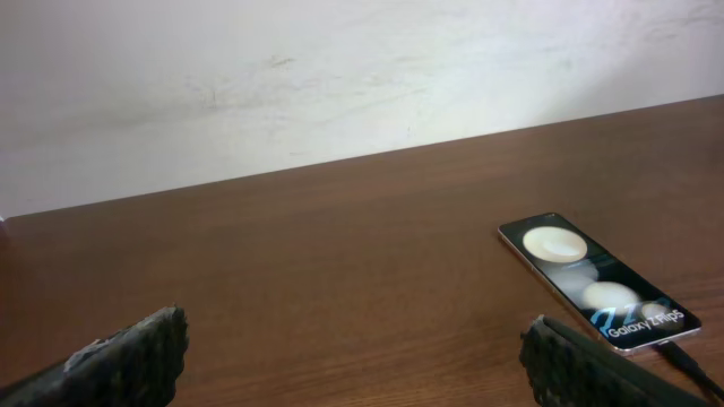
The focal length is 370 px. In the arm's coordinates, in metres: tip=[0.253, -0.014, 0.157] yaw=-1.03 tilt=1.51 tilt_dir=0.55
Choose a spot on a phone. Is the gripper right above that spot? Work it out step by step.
Phone: at (635, 315)
Going straight down, the gripper lands: below the picture
Offset right in the picture ≈ 0.184 m
Offset up in the picture ≈ 0.131 m
Picture right, in the arm's axes = (cos(yaw), sin(yaw)) = (cos(-1.03), sin(-1.03)) = (0.515, -0.857)
Picture up, in the arm's axes = (-sin(yaw), cos(yaw)) = (0.857, 0.515)
Move = offset right × picture right + offset up × picture up = 0.184 × (0.515, -0.857) + 0.131 × (0.857, 0.515) = (0.207, -0.090) m
Goal = tip + move = (0.253, -0.014) + (0.207, -0.090) = (0.460, -0.104) m
Length of the move = √(0.207² + (-0.090)²) = 0.226 m
Lined up (within 0.02 m)? 0.226 ≥ 0.02, so no
